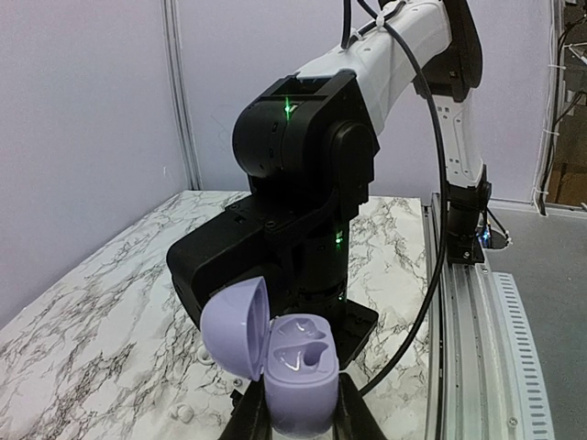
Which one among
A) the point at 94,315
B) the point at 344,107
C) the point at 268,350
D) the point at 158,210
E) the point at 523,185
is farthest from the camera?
the point at 158,210

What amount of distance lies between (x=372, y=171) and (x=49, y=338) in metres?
0.54

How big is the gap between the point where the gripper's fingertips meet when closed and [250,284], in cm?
3.8

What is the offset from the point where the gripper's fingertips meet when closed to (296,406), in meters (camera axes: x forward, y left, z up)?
(-0.022, 0.002, 0.006)

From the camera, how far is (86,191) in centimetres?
60.2

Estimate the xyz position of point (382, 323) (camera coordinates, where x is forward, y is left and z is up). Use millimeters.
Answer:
(385, -109, -127)

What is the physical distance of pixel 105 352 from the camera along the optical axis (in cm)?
35.7

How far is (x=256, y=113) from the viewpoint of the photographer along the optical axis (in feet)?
0.59

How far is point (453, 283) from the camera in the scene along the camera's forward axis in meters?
0.44

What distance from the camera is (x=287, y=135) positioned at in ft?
0.52

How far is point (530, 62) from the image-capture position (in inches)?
20.07

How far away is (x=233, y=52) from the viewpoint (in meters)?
0.75

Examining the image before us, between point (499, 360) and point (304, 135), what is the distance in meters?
0.35

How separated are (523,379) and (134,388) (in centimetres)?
46.6

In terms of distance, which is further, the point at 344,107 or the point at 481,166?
the point at 481,166

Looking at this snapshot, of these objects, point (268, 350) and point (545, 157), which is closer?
point (268, 350)

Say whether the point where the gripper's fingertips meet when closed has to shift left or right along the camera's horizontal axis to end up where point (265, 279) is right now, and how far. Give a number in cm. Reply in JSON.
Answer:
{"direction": "left", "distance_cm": 2.0}

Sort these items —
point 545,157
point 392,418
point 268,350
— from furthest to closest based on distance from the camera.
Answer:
point 545,157
point 392,418
point 268,350

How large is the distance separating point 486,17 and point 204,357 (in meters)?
0.85

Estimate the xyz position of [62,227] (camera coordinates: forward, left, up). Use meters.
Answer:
(0.546, 0.520, -0.003)

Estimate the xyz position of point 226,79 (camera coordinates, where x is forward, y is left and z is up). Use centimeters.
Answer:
(79.1, 20.6, 41.5)

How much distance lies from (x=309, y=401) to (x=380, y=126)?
17.1cm

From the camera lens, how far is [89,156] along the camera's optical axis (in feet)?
1.97

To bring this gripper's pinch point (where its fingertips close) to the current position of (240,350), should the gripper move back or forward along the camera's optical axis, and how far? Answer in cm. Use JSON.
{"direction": "back", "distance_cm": 1.7}

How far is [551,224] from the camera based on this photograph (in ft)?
1.83

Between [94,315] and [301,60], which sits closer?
[94,315]

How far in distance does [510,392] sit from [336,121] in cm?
33.8
